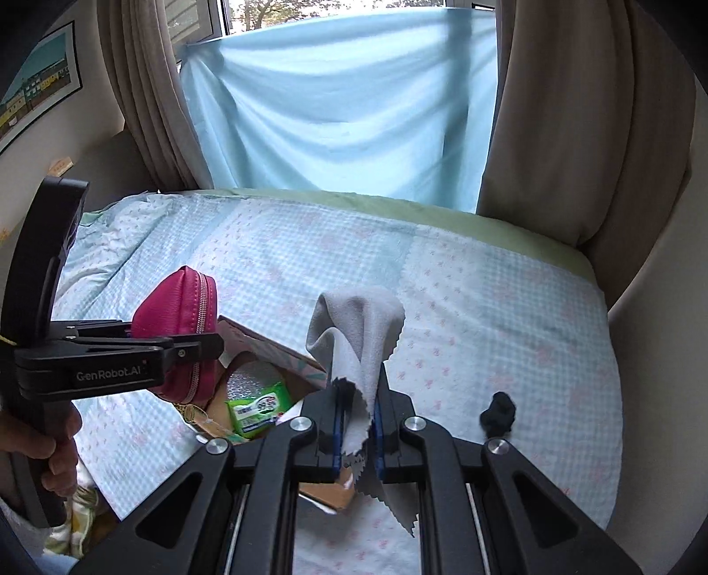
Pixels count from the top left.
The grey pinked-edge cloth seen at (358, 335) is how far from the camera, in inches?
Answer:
4.1 in
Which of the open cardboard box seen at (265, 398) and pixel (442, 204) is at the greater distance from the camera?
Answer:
Pixel (442, 204)
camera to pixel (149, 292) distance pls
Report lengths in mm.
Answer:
627 mm
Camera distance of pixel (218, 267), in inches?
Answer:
25.6 in
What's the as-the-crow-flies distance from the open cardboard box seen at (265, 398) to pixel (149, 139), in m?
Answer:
1.266 m
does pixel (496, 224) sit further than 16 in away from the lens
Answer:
Yes
